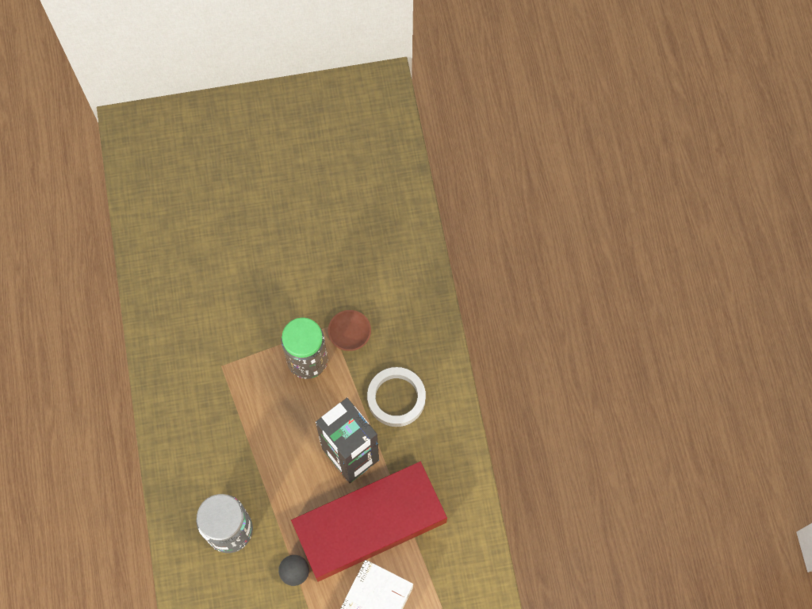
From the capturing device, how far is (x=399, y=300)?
243.6 cm

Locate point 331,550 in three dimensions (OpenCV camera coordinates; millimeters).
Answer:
(-125, 414, 2236)

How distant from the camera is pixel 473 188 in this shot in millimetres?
3491

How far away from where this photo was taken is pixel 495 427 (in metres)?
3.283

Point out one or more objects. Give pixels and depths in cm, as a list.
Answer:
- box [348,440]: 214.3 cm
- jar [304,348]: 225.6 cm

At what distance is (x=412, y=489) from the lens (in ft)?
7.448

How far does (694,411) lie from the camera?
3.298 m

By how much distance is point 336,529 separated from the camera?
88.50 inches

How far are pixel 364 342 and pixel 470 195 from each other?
117.5 centimetres

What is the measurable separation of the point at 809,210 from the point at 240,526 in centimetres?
195.3

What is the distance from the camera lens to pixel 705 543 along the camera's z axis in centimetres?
319.3

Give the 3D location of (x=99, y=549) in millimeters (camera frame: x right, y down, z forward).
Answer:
(-734, 587, 3182)

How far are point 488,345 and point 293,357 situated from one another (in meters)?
1.153

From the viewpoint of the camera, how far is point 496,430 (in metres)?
3.281

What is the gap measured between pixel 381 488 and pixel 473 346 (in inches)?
44.07

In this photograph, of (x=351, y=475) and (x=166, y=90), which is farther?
(x=166, y=90)

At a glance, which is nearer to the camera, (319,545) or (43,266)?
(319,545)

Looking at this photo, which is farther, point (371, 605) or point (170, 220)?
point (170, 220)
